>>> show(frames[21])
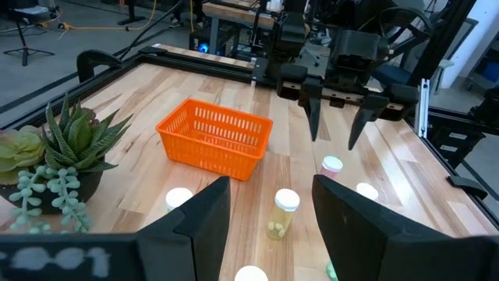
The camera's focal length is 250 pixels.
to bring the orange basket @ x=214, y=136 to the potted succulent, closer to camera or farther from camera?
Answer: Closer.
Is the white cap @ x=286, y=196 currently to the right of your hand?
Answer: Yes.
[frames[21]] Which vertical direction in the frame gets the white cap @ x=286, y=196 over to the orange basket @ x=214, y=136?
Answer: Up.
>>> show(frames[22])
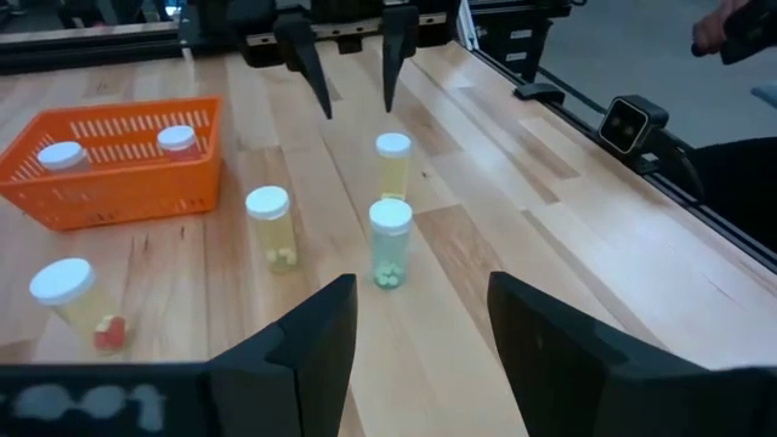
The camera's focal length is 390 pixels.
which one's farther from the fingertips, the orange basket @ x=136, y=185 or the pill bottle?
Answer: The orange basket.
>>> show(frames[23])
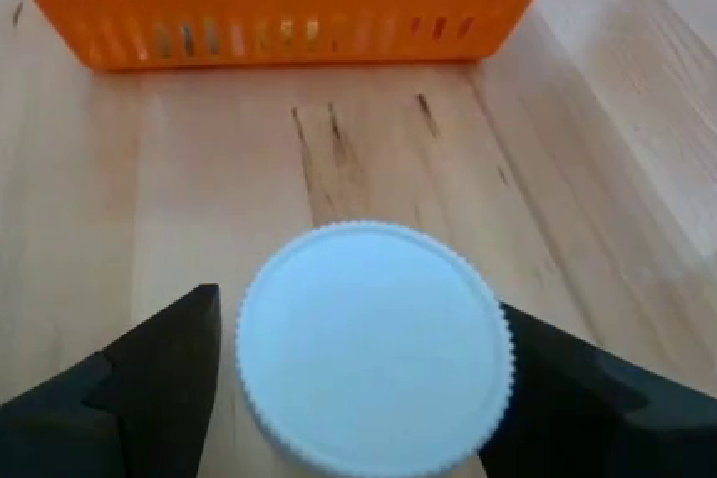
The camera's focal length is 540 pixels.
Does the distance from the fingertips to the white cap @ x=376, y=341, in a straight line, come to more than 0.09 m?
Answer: No.
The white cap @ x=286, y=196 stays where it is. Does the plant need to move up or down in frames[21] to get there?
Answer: Down.
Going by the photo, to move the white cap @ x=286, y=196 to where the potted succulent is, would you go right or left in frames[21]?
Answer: Left.
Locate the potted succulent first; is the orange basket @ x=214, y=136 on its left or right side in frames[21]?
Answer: Right.
